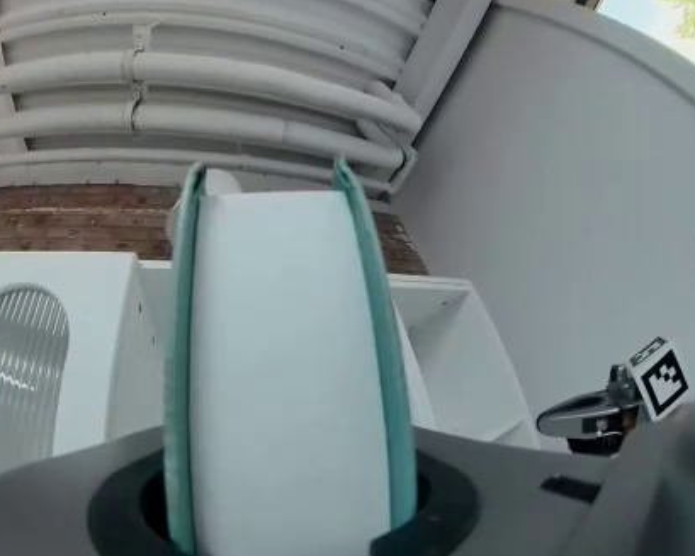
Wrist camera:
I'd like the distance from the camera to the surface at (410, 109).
It's 92.6 cm away.
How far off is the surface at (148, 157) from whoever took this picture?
The depth is 66.2 cm.
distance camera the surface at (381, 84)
That's 109.1 cm.
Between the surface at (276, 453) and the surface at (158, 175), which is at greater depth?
The surface at (158, 175) is the farther one.
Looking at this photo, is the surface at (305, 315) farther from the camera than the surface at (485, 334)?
No.
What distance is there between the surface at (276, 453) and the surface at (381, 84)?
approx 142.4 cm
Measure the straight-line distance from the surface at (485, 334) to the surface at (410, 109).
Looks like 84.3 cm.
